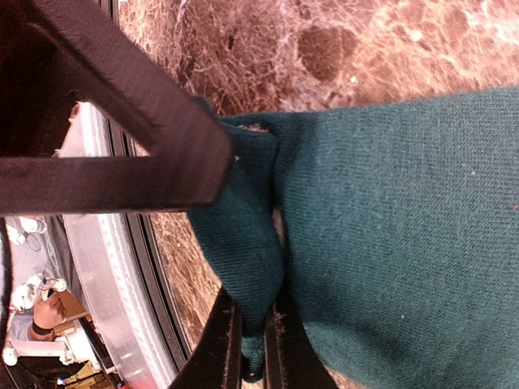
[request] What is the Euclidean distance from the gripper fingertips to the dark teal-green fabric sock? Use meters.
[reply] I estimate 0.050m.
